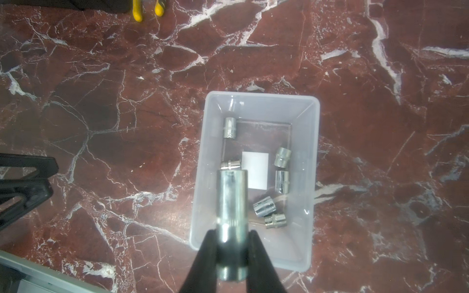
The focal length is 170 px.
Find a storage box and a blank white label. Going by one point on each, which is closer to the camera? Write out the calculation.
Storage box: pixel (312, 177), depth: about 14.7 cm
Blank white label: pixel (254, 172), depth: about 22.4 cm
Depths: 14.7 < 22.4
Closer to the camera: storage box
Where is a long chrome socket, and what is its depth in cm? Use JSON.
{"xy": [232, 215], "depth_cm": 7.9}
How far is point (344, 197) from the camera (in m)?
0.207
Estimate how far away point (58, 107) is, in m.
0.281
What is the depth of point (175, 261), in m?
0.227
